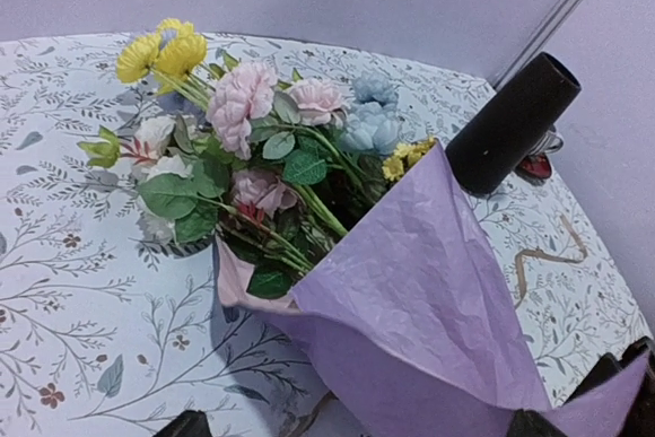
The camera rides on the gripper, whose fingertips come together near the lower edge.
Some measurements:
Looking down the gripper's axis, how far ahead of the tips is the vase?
Around 40.1cm
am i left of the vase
Yes
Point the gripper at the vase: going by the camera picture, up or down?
Up
